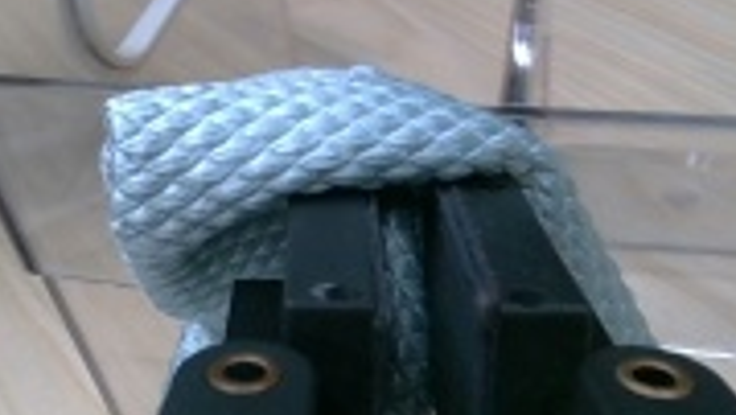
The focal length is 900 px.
Compute the depth of the cloth at (261,154) in camera coordinates.
A: 0.092 m
B: 0.042 m
A
I'm wondering how far the cloth at (261,154) is from the spot at pixel (437,43).
A: 0.260 m
B: 0.913 m
C: 0.600 m
D: 0.395 m
A
If I'm looking through this camera, how far away is the spot at pixel (437,43)?
A: 0.750 m
B: 3.596 m
C: 0.343 m
D: 1.642 m
C
